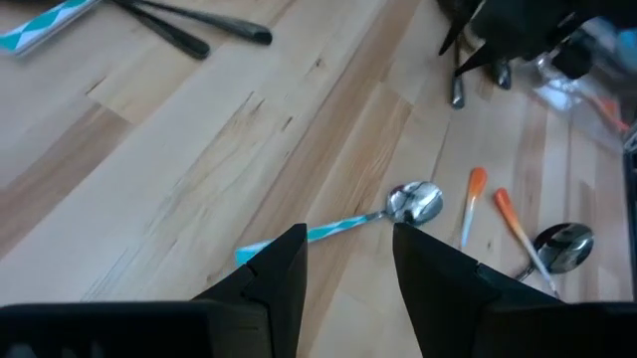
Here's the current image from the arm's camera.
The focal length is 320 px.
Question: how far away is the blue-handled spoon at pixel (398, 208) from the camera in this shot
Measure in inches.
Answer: Depth: 10.5 inches.

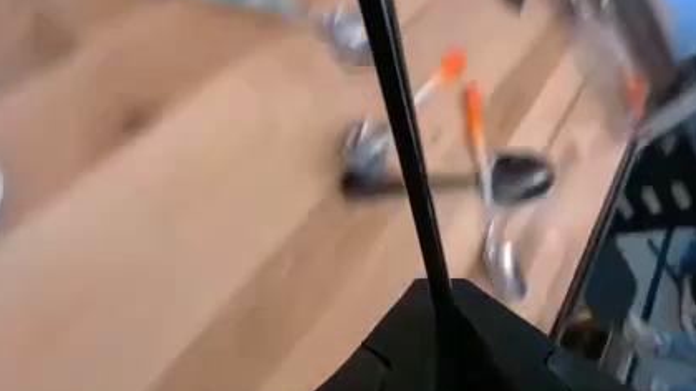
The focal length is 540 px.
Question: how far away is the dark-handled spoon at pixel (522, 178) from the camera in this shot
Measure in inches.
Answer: Depth: 16.3 inches.

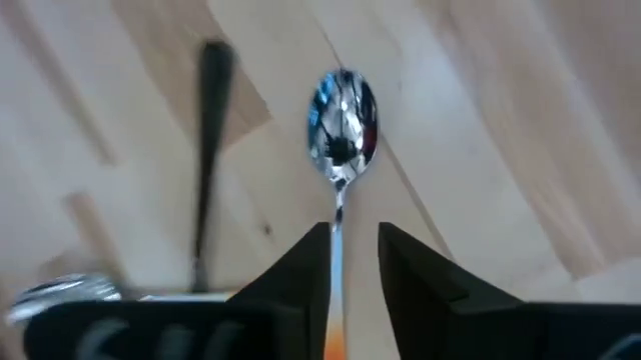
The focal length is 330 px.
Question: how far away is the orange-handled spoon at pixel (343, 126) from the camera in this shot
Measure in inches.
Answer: Depth: 5.9 inches.

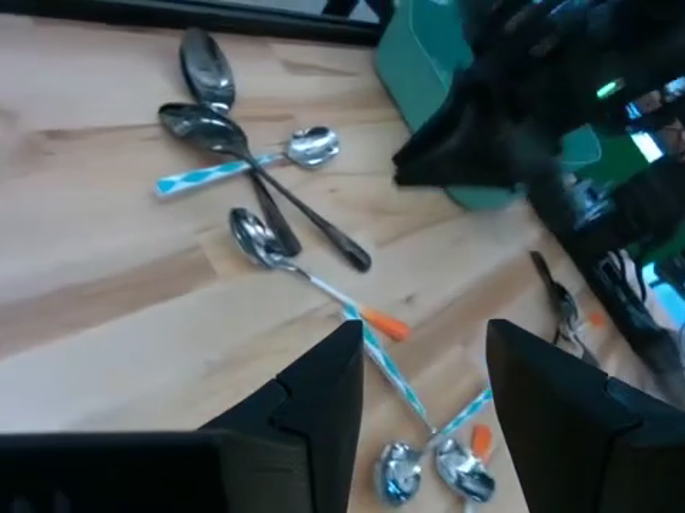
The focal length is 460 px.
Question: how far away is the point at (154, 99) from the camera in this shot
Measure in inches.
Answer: Depth: 14.3 inches.

